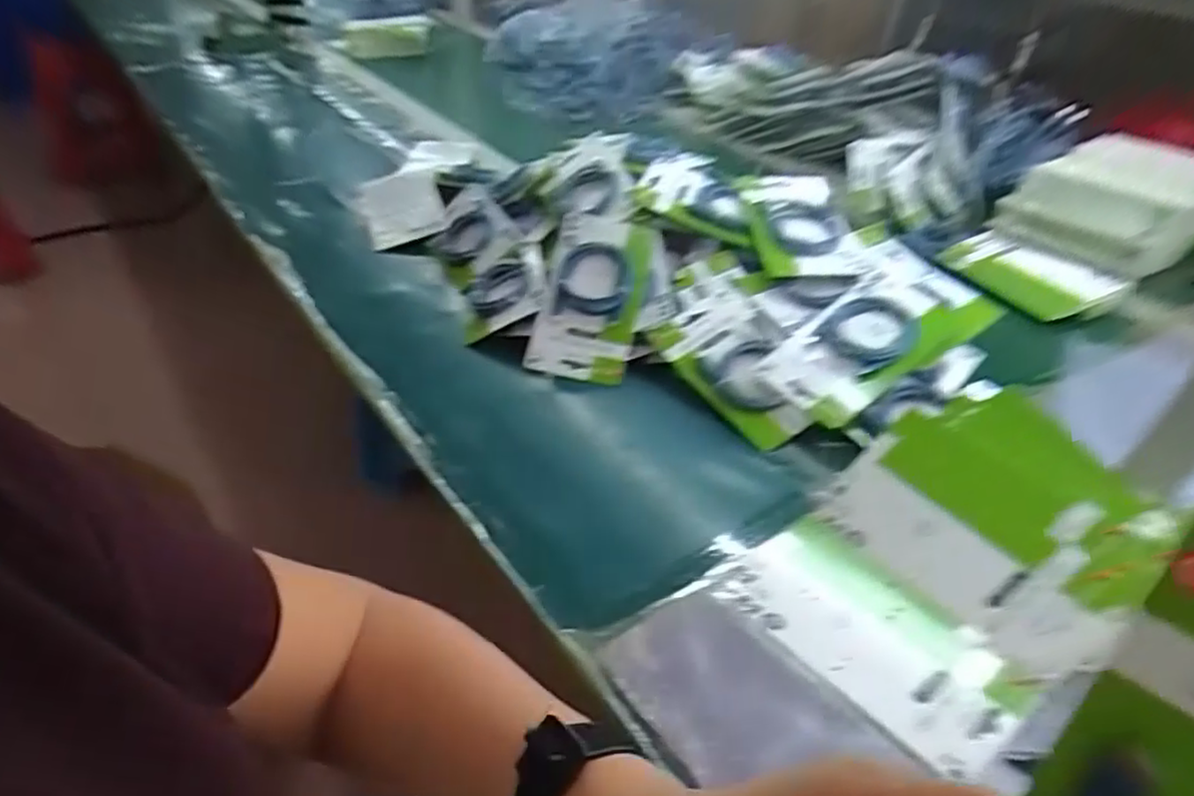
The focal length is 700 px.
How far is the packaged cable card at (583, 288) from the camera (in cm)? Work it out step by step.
Edges: (612, 218), (571, 380)
Physical size ≈ 17.6 cm
Apparent size = sqrt((612 - 571)^2 + (380 - 218)^2) = 167 px
Distance from the camera = focal length * physical size / apparent size = 700 * 17.6 / 167 = 73.8 cm
